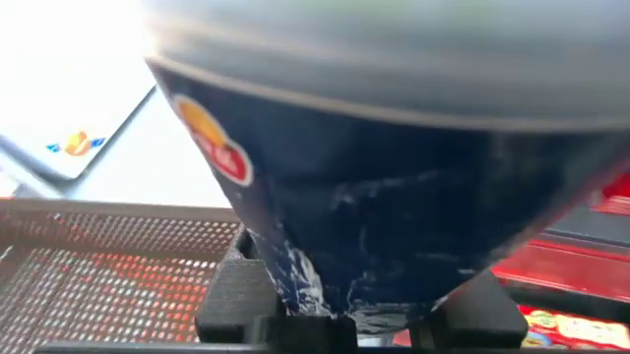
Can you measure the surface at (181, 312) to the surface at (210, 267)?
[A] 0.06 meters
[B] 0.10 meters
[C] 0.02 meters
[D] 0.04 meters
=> [A]
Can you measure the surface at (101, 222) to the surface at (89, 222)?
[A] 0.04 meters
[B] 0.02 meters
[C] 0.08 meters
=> [B]
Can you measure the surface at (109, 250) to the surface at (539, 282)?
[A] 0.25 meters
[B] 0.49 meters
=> [B]
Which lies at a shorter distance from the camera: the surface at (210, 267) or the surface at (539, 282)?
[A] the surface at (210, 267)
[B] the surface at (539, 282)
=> [B]
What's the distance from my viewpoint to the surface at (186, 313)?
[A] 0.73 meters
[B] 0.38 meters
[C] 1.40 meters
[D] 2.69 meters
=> [B]
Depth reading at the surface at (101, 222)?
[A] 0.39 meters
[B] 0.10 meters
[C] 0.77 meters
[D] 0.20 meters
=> [A]
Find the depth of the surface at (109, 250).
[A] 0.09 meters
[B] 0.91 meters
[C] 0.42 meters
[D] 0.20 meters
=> [C]
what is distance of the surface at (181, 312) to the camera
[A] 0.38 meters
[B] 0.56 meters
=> [A]
